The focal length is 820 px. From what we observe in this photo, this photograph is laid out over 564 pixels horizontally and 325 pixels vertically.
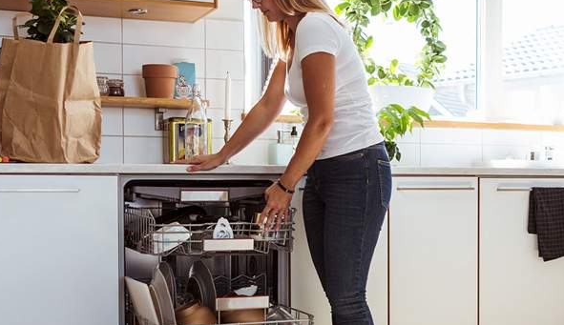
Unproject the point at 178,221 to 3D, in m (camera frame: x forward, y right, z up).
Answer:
(2.57, -0.32, -0.19)

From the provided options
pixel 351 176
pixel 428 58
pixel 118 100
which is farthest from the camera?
pixel 428 58

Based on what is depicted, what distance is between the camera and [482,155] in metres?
3.72

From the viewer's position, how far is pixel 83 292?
91.3 inches

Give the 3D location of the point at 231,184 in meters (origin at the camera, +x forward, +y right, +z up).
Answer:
(2.62, -0.16, -0.07)

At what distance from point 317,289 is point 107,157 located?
930mm

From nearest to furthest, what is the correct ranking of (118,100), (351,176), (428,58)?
(351,176) → (118,100) → (428,58)

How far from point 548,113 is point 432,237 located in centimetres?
140

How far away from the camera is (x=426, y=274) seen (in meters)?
2.82

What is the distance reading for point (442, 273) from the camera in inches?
112

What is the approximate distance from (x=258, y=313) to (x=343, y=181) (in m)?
0.51

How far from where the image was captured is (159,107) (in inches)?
119

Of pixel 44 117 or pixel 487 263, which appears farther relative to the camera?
pixel 487 263

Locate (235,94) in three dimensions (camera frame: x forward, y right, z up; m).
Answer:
(3.20, -0.18, 0.27)

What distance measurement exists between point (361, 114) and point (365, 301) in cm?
51

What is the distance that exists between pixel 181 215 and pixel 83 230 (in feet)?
1.21

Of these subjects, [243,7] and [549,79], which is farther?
[549,79]

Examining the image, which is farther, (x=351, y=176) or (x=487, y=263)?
(x=487, y=263)

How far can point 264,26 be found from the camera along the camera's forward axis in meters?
2.42

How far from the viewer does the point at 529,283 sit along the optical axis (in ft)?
9.80

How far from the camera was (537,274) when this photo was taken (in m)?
3.00

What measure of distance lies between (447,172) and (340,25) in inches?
34.3

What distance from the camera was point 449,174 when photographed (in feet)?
9.34
